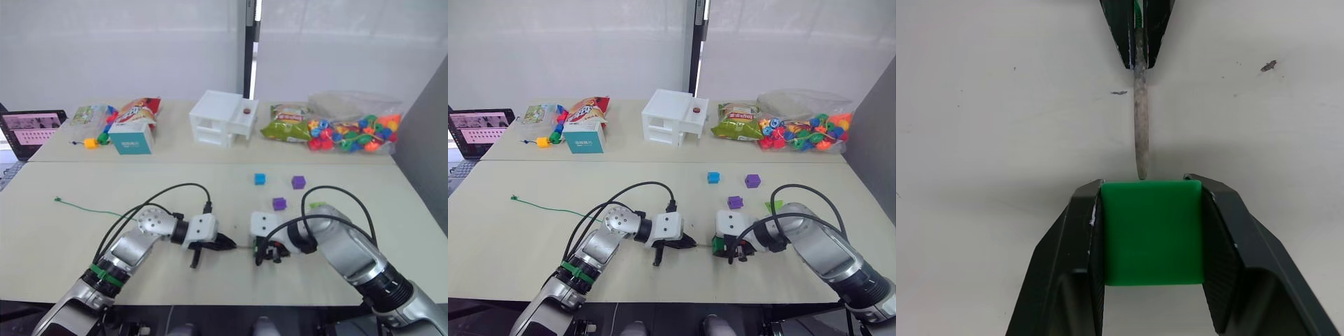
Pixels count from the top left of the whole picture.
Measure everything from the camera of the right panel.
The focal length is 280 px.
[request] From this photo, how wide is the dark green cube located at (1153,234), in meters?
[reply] 0.027
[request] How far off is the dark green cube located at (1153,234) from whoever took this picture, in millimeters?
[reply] 77
